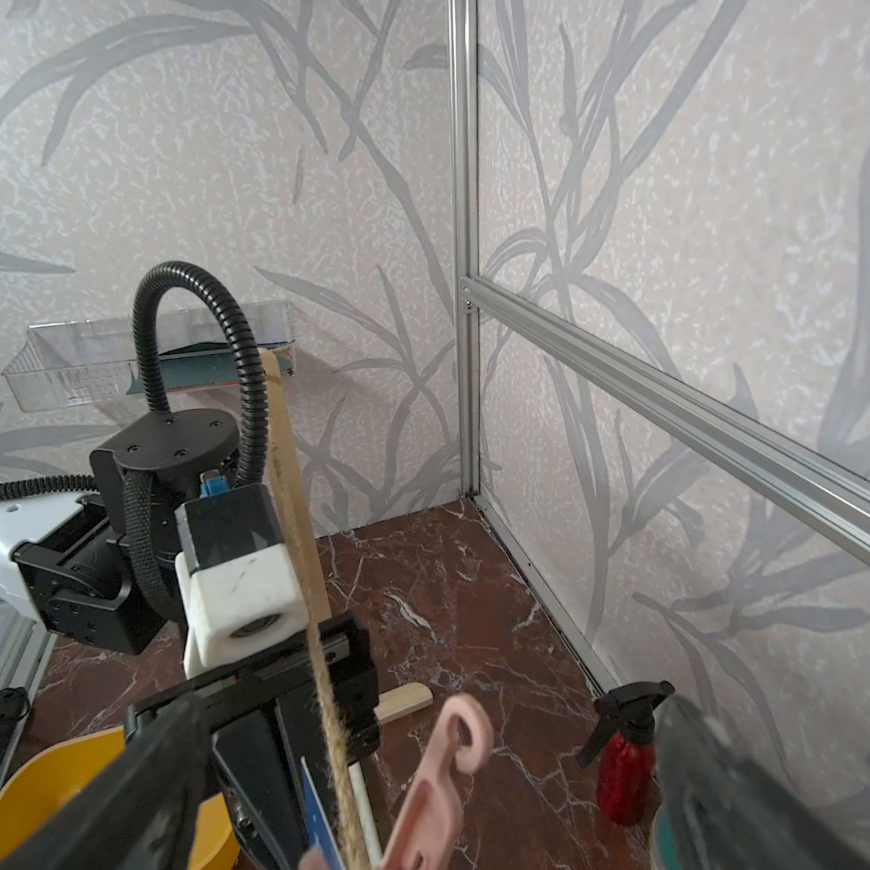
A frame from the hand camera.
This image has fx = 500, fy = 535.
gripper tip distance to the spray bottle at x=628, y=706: 0.416 m.
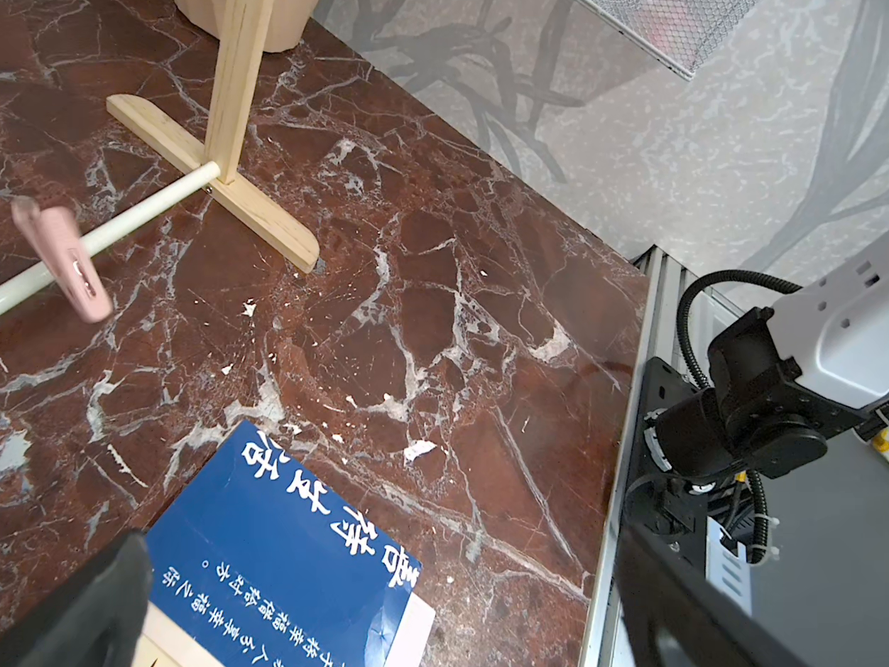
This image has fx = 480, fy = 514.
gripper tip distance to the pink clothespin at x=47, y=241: 0.261 m.
